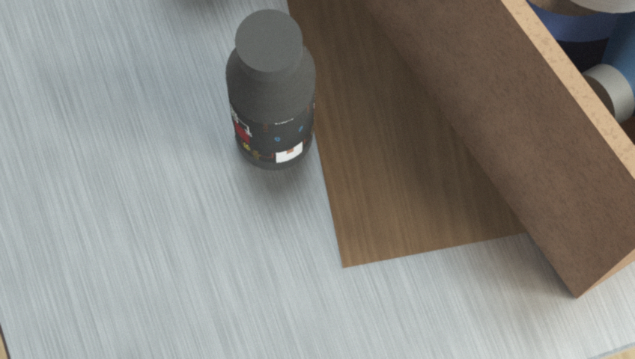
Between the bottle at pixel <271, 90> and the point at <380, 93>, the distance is 129 mm.
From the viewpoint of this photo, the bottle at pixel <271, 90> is 586 mm away.
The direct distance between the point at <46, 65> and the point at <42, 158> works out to 53 mm.
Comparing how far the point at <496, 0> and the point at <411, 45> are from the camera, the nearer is the point at <496, 0>.
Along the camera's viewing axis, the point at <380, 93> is 702 mm out.
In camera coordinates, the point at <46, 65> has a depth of 706 mm.
